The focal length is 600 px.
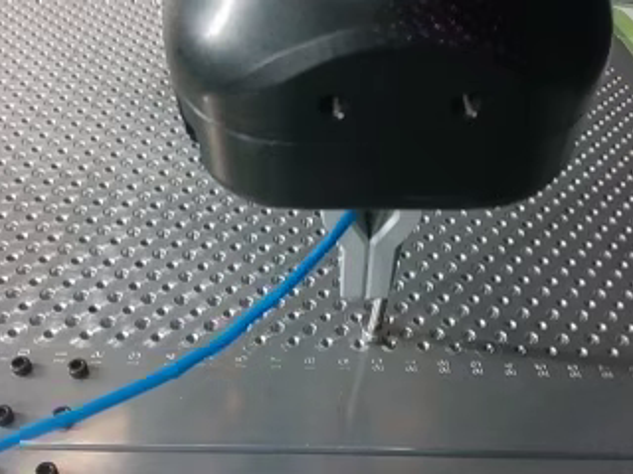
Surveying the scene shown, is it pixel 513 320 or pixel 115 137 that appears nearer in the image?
pixel 513 320

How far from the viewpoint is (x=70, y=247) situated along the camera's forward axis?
40.0 cm

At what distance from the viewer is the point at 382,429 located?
31.9 centimetres

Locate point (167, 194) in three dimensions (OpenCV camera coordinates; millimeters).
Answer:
(-111, -32, 449)

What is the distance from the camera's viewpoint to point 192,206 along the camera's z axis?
441mm

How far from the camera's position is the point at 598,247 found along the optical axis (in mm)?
449

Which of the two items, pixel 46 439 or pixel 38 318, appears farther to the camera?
pixel 38 318

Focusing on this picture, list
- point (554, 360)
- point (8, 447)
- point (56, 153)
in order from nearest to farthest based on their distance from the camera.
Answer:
1. point (8, 447)
2. point (554, 360)
3. point (56, 153)

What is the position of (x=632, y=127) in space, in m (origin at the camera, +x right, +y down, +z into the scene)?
(0.307, -0.107, 0.590)

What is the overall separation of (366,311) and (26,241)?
0.228 m

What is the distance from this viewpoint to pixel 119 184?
1.481ft

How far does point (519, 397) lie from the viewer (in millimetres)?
342

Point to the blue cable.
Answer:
(220,342)

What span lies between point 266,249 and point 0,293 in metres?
0.166

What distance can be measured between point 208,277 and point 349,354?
0.106 meters

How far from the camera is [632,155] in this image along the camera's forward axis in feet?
1.814

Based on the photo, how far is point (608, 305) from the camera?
40.5 cm

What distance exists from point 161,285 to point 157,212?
0.072 meters
